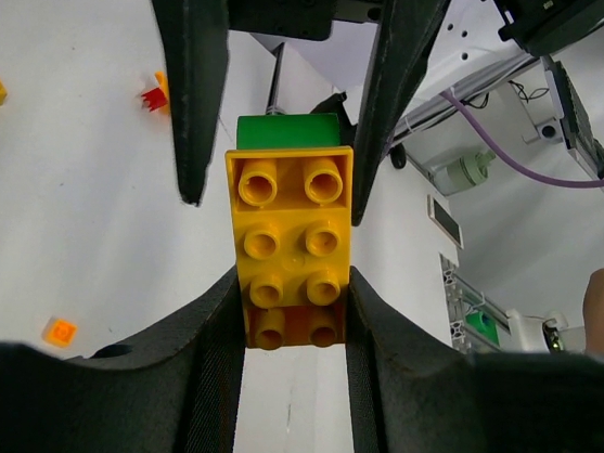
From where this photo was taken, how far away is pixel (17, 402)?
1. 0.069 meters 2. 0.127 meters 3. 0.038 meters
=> 3
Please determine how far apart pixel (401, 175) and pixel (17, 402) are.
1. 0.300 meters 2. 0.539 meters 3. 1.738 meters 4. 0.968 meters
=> 4
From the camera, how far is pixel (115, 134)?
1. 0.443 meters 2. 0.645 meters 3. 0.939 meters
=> 1
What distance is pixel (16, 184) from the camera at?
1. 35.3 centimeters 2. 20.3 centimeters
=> 1
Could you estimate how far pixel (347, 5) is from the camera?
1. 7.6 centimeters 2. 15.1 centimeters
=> 2
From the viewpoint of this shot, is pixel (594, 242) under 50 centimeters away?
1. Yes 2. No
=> 2
